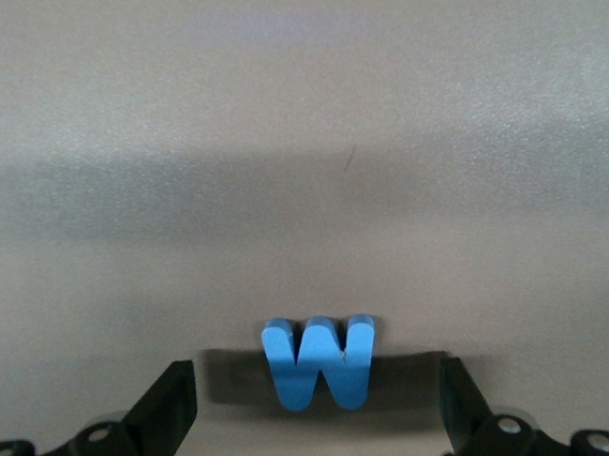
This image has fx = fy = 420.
How far should the hand move laterally to line up with the small blue foam letter @ 344,369? Tell me briefly.
Just about 1.0 centimeters right.
